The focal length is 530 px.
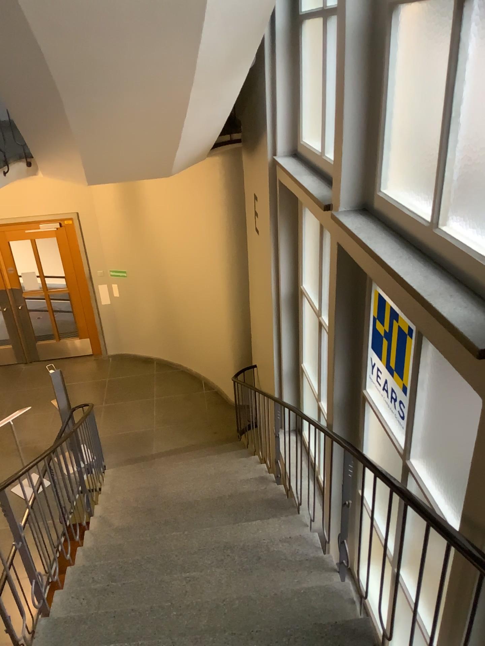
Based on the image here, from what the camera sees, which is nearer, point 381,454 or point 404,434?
point 404,434

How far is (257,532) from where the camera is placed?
3.69 metres

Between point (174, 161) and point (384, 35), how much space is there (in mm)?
2436

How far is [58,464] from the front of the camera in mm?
3473

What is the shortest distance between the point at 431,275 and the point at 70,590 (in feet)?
8.54

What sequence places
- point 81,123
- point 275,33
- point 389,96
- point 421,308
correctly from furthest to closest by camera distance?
point 275,33 > point 81,123 > point 389,96 > point 421,308

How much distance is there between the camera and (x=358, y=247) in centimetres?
257

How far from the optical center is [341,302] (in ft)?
10.8

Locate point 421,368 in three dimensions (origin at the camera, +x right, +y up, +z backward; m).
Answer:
(0.84, -0.24, -2.49)

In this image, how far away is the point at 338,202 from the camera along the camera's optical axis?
2930mm

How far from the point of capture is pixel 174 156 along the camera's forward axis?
14.8 ft

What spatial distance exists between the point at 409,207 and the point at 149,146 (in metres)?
2.33

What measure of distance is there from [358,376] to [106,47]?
7.55 feet

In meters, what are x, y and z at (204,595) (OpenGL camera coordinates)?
(-0.20, -1.50, -2.87)

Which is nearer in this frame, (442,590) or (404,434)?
(442,590)

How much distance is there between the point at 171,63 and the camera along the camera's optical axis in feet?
9.30

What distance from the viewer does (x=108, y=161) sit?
4.31m

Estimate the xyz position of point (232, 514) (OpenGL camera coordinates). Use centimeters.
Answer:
(-7, -151, -405)

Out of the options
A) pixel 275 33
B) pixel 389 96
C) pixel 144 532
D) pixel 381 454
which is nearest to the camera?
pixel 389 96

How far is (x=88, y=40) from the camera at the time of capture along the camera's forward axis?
250 cm

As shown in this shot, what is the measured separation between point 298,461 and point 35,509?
187 centimetres

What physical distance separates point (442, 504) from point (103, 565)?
2108mm
